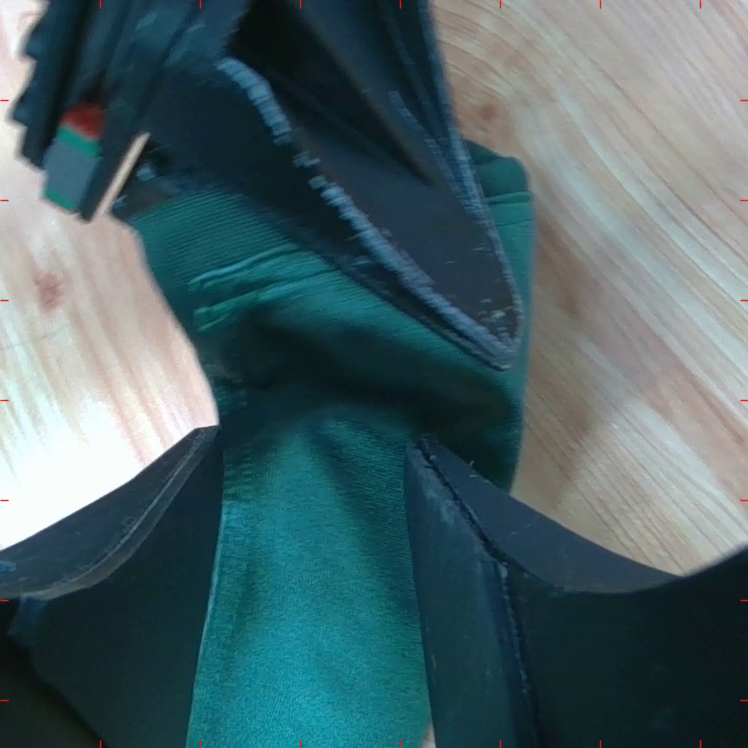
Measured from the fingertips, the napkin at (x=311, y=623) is 6 cm away.
